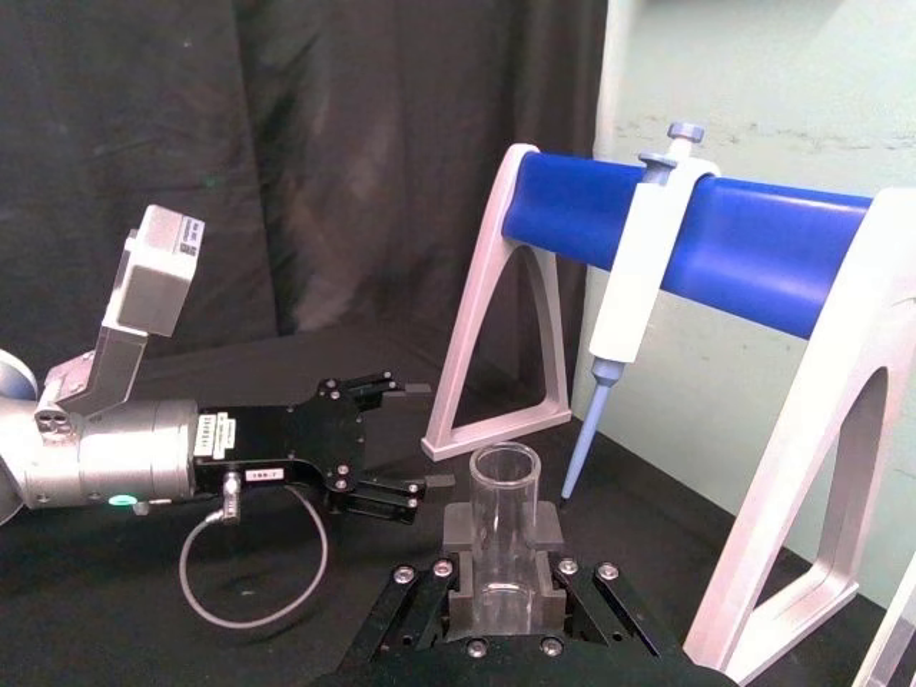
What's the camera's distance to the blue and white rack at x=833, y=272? I'd say 26.1 cm.
